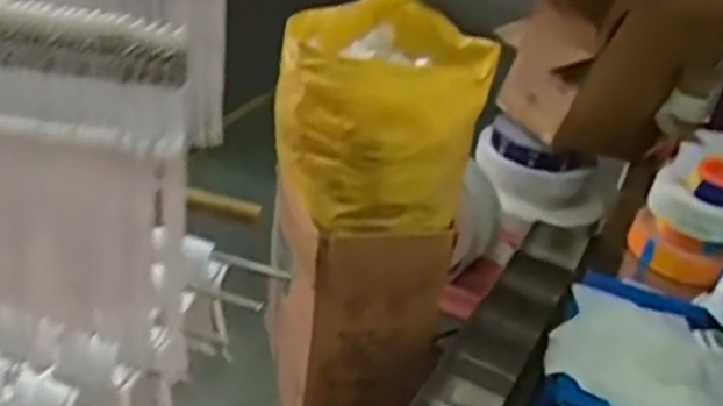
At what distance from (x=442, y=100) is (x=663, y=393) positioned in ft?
2.079

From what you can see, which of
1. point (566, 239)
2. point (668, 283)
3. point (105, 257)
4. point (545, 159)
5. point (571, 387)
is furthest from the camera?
point (545, 159)

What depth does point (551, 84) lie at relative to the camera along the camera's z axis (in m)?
2.276

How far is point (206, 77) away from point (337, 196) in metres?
1.182

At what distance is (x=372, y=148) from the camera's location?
1.379m

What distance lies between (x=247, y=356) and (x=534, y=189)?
96.1cm

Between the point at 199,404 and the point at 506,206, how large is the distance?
39.51 inches

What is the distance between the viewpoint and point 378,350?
162.1 cm

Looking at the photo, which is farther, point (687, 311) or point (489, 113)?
point (489, 113)

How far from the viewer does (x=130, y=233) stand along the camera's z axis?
6.54 inches

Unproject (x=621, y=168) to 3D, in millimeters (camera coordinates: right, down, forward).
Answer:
(788, -105, 2613)

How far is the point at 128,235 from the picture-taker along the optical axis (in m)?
0.166

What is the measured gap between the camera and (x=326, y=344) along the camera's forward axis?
1.597 metres

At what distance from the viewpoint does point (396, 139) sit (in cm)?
135.1

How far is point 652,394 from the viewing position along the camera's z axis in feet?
4.751

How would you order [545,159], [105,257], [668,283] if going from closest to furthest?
[105,257] → [668,283] → [545,159]

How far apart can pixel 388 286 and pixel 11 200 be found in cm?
139.7

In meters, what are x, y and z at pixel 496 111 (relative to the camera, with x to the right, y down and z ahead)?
(0.379, -0.257, 2.403)

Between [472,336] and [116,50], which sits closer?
[116,50]

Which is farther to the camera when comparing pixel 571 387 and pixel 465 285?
pixel 465 285

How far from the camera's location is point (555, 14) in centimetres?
228.6

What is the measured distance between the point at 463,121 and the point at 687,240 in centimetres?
65.7

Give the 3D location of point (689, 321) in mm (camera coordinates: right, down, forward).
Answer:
(629, 228, 1646)
